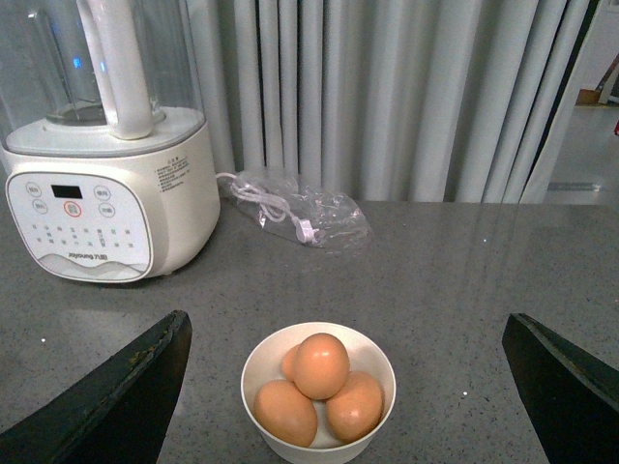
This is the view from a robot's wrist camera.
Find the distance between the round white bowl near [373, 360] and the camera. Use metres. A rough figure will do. 0.32 m.
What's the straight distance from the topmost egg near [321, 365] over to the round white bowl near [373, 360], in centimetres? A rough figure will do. 7 cm.
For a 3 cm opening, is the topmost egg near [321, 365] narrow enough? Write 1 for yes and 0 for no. 0
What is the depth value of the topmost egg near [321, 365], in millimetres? 274 mm.
